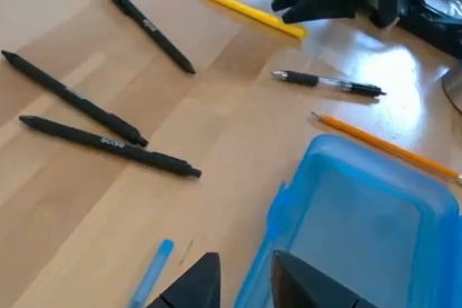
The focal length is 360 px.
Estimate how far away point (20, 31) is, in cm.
32.7
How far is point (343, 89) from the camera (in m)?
0.418
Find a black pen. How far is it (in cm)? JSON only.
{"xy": [109, 120], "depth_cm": 29.5}
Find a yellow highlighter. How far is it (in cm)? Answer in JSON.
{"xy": [269, 20], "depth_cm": 44.6}
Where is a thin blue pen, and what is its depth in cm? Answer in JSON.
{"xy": [148, 281], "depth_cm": 24.0}
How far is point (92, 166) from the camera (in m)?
0.275
